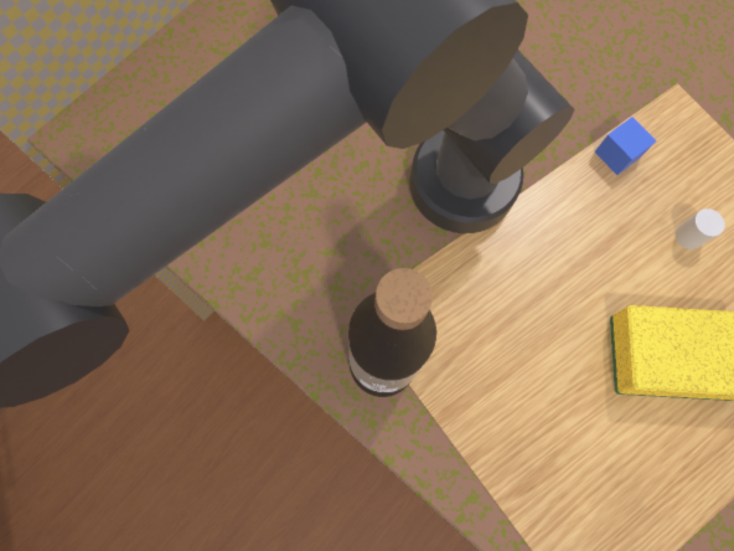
1. Which is nearer in depth, the sponge @ (686, 354) or the spot at pixel (148, 240)?
[A] the spot at pixel (148, 240) [B] the sponge @ (686, 354)
[A] the spot at pixel (148, 240)
2. The block @ (625, 145) vs the spot at pixel (371, 367): is the first one farther from the camera?
[A] No [B] Yes
[B] Yes
3. What's the distance from my viewpoint to the spot at pixel (517, 116)?
[A] 41.0cm [B] 22.0cm [C] 76.4cm
[A] 41.0cm
4. Between the block @ (625, 145) and the bottle @ (392, 333), what's the distance?
[A] 36.4cm [B] 222.6cm [C] 66.6cm [D] 121.7cm
[A] 36.4cm
